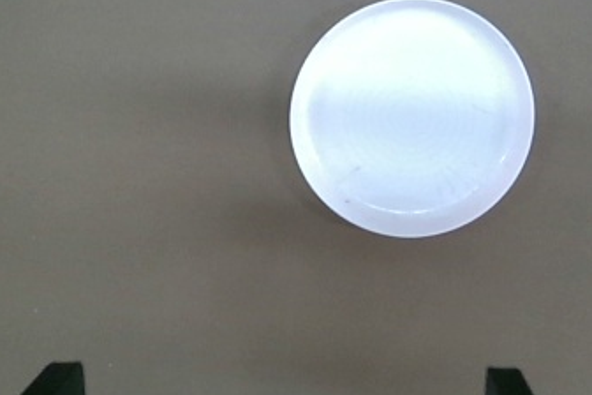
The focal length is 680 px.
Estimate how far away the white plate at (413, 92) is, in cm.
52.0
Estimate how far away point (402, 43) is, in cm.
51.6
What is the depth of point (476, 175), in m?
0.54
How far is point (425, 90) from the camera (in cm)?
52.4
